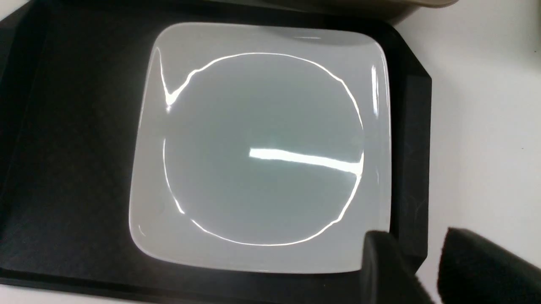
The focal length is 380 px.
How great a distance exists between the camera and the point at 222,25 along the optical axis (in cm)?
39.3

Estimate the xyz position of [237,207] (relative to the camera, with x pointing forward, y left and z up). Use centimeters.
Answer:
(36.0, 3.8, -4.6)

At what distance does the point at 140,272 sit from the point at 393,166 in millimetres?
255

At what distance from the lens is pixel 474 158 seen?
388mm

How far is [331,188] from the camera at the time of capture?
0.367 m

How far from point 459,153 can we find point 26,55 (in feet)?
1.453

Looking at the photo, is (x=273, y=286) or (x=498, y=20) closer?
(x=273, y=286)

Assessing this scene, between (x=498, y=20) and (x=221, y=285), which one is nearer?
(x=221, y=285)

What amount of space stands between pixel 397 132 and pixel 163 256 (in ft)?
0.816

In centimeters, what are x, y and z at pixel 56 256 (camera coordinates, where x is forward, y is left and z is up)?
(34.5, 19.9, -8.7)

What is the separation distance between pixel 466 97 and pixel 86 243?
15.78 inches

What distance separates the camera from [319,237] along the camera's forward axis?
13.99 inches

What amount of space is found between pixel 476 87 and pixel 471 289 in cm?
37.2

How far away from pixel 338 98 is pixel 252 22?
0.406 feet

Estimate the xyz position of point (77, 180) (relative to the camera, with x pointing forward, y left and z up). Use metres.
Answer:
(0.364, 0.190, -0.020)

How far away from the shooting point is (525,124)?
15.68 inches

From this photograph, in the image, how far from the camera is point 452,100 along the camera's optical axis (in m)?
0.402

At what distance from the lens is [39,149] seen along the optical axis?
1.214ft

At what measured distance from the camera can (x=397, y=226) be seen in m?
0.349

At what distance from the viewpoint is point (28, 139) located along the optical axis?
372 mm
